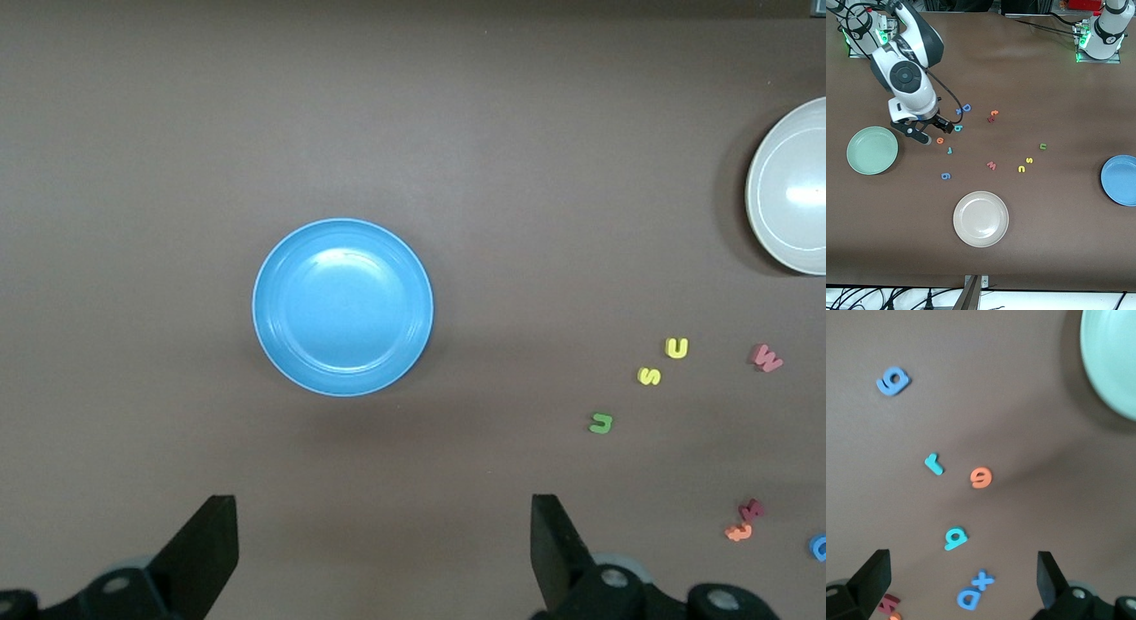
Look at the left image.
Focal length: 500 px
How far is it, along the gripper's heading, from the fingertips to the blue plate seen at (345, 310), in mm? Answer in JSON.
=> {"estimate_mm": 410}
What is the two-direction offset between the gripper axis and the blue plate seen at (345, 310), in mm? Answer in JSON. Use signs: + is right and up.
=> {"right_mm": -72, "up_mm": 34}
